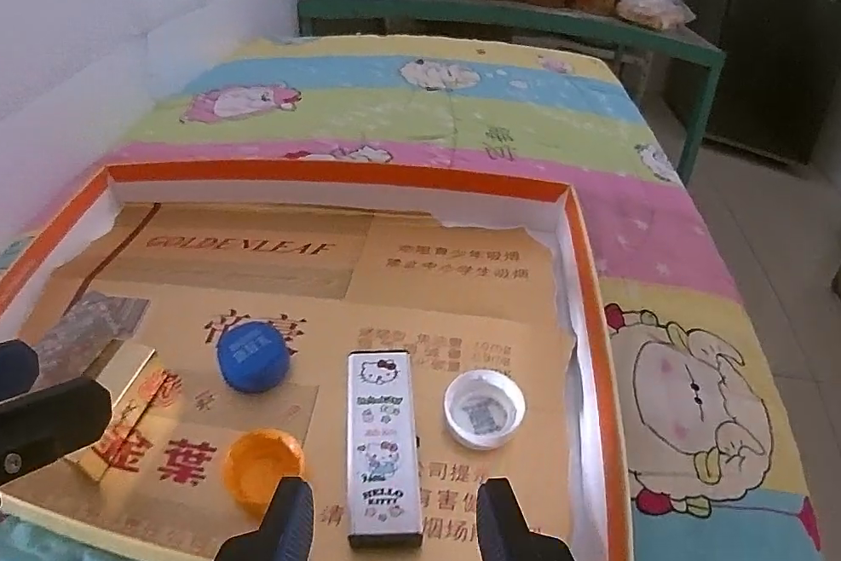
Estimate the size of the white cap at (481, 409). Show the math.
Actual size ≈ 3.1 cm
Edges: (444, 409), (524, 409)
Size in pixels = 524 − 444 = 80 px
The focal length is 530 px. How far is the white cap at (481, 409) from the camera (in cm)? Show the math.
Depth = focal length × actual size ÷ size in pixels = 530 × 3.1 ÷ 80 = 20.5 cm
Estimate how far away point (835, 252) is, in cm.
122.5
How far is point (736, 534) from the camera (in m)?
0.170
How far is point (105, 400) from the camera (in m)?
0.129
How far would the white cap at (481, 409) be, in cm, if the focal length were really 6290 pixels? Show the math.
Depth = focal length × actual size ÷ size in pixels = 6290 × 3.1 ÷ 80 = 243.7 cm
